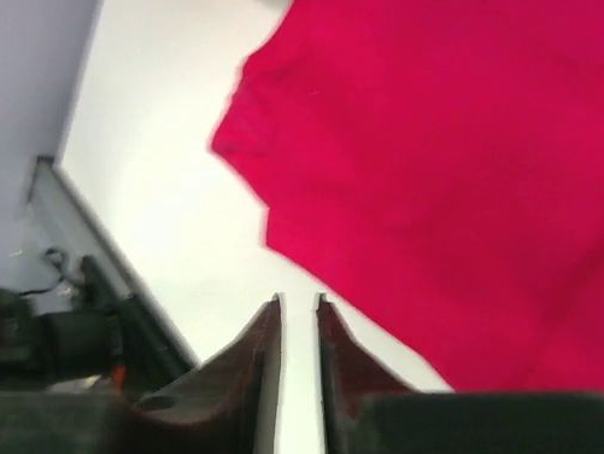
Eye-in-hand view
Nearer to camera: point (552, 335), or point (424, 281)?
Point (552, 335).
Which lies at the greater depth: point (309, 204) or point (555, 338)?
Point (309, 204).
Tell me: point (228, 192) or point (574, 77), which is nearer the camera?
Point (574, 77).
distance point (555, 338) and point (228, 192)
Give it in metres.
0.235 m.
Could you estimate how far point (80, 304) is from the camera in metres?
0.494 m.
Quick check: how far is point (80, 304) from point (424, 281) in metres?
0.396 m.
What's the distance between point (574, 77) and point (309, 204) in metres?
0.150 m.
